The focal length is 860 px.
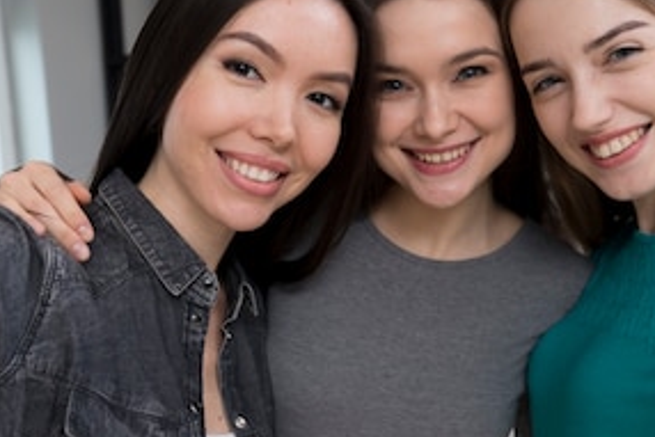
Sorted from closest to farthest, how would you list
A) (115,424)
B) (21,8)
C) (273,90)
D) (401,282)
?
(115,424), (273,90), (401,282), (21,8)

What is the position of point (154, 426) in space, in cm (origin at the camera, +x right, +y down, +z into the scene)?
(-17, 21, 86)

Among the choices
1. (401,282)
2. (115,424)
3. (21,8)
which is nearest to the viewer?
(115,424)

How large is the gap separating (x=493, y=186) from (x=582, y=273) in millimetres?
202

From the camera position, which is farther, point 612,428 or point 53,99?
point 53,99

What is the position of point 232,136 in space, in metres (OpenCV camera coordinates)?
(-0.10, -0.09, 0.96)

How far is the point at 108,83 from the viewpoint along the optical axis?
174 inches

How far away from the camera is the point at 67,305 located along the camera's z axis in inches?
31.0

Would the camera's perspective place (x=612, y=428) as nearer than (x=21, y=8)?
Yes

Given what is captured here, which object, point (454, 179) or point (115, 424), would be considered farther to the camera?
point (454, 179)

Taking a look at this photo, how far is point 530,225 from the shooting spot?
1242mm

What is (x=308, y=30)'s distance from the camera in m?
0.97

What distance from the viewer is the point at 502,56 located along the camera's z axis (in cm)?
111

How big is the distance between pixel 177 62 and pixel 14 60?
353cm

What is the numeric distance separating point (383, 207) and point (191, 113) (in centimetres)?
40

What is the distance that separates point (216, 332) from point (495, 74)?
0.48m

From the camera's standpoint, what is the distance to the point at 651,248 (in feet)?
3.16

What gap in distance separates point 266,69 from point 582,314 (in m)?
0.47

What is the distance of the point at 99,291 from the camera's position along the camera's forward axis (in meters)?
0.87

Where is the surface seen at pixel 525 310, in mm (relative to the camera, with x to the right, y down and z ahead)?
(262, 121, 1119)

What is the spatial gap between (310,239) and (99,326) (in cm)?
43

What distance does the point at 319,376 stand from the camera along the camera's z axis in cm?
110

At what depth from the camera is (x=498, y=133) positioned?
112 centimetres
